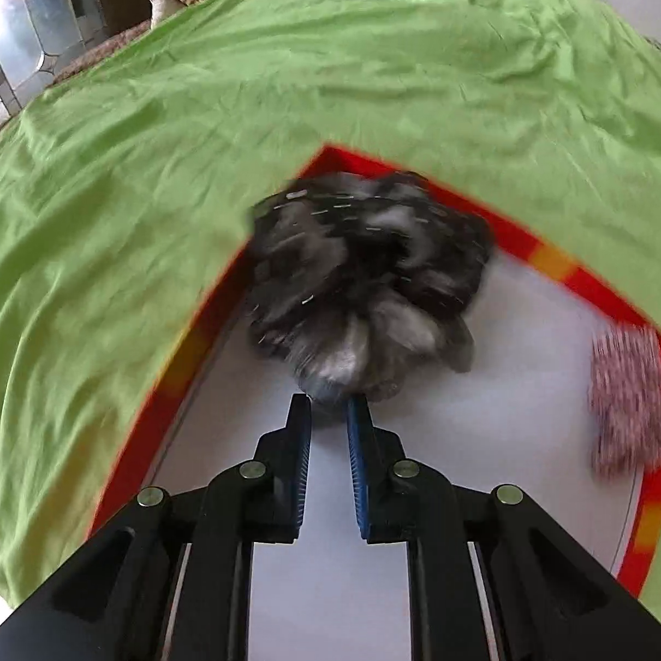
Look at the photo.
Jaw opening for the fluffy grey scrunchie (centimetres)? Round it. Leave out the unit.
8

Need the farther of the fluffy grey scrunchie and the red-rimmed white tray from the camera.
red-rimmed white tray

